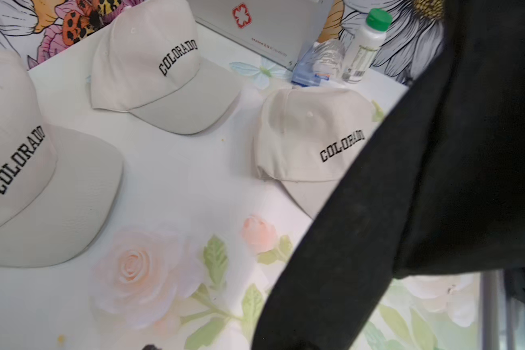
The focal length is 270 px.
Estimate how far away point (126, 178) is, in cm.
34.9
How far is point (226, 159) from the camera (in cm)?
38.8
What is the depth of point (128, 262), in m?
0.301
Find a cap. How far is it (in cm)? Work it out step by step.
Location: (154, 80)
Opposite edges: (115, 19), (193, 133)
Span in the image = √((193 − 115)² + (133 − 19)²) = 138 px
Real span ≈ 19.0 cm
Distance from the camera = focal length × real span / span in the image = 270 × 19.0 / 138 = 37.2 cm
